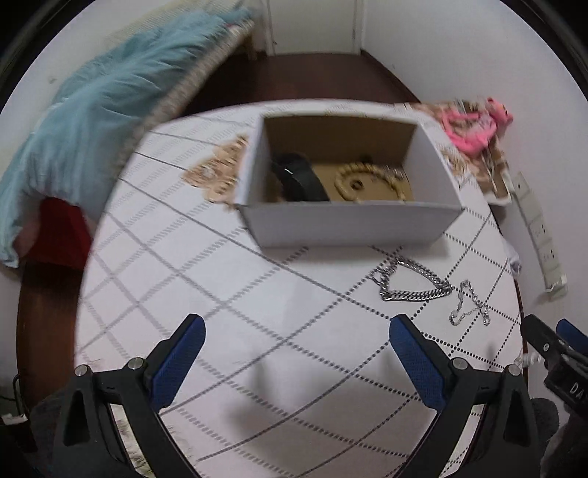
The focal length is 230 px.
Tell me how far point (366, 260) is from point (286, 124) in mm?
163

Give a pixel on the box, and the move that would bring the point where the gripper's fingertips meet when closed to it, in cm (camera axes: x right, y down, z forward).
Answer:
(349,224), offset (4.3, -5.5, 4.4)

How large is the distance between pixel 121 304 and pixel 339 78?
1.768 m

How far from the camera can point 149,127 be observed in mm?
376

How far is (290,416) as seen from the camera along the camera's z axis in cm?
15.0

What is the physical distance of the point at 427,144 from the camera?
0.186 m

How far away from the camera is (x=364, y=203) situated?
0.148 meters

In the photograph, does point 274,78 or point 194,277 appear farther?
point 274,78

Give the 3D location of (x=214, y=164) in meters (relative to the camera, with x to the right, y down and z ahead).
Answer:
(-0.110, -0.114, 0.273)

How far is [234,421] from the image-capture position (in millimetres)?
148

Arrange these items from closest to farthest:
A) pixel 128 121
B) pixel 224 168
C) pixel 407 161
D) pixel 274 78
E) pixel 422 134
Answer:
pixel 422 134 → pixel 407 161 → pixel 224 168 → pixel 128 121 → pixel 274 78

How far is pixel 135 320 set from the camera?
0.188 m

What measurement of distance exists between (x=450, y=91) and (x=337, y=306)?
1.212m

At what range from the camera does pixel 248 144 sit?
180mm

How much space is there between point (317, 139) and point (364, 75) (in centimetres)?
171.6

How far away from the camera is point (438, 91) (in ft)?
2.611

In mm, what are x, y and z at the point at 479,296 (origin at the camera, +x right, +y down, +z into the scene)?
(200, 51, 181)

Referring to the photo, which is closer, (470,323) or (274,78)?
(470,323)
